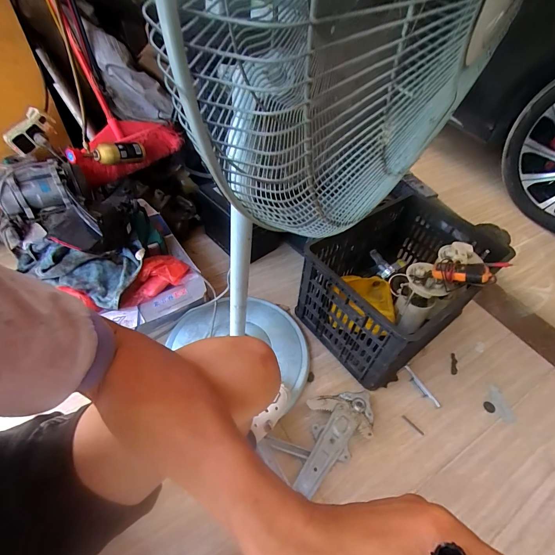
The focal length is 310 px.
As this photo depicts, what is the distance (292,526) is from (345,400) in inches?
24.67

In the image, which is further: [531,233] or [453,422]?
[531,233]

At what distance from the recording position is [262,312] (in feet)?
2.894

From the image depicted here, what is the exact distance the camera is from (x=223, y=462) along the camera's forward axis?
19.7 cm

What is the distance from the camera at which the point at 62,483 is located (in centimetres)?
34.7

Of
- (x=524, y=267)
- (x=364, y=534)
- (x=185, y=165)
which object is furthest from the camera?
(x=524, y=267)

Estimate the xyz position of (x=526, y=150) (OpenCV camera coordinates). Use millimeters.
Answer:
(1036, -531, 1291)

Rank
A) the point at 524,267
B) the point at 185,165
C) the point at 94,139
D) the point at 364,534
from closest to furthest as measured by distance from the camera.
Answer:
1. the point at 364,534
2. the point at 94,139
3. the point at 185,165
4. the point at 524,267

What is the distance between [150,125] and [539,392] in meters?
1.315

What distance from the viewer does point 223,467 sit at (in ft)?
0.636

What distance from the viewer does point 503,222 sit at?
1.342 m

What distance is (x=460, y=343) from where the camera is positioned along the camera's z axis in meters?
0.905

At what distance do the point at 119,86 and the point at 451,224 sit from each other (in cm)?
103.2

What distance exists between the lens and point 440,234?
93.7cm

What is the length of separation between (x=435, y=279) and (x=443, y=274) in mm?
22

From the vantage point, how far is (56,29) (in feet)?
2.392

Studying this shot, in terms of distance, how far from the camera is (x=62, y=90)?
2.558ft

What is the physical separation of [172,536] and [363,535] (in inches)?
23.93

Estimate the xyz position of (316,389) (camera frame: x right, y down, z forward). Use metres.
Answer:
(0.100, 0.287, 0.794)

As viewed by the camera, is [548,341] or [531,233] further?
[531,233]

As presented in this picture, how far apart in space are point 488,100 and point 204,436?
1.680m

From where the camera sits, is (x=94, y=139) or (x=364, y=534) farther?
(x=94, y=139)

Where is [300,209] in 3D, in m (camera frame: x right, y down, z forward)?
(0.028, -0.084, 0.382)
